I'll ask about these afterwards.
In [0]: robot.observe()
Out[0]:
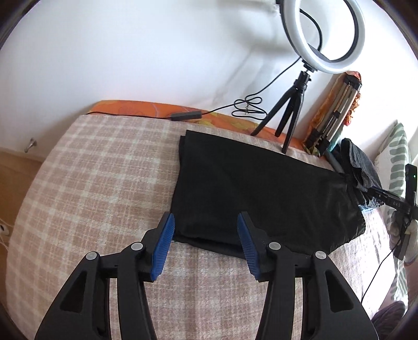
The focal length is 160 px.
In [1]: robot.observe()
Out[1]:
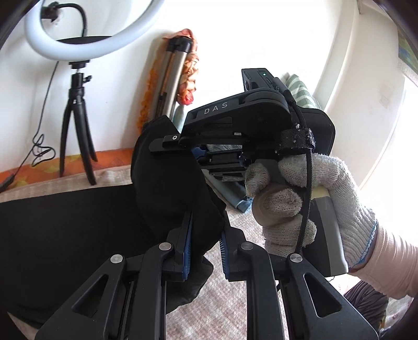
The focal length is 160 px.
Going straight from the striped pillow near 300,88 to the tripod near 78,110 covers 0.798m.
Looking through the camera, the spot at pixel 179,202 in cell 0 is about 0.201m away.
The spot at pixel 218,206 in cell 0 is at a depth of 0.210m.
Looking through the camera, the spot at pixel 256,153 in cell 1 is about 0.116m away.
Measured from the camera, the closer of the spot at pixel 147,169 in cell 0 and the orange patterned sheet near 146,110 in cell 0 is the spot at pixel 147,169 in cell 0.
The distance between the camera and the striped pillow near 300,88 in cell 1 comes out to 0.566m.
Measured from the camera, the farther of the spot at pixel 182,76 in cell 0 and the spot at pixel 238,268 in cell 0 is the spot at pixel 182,76 in cell 0.
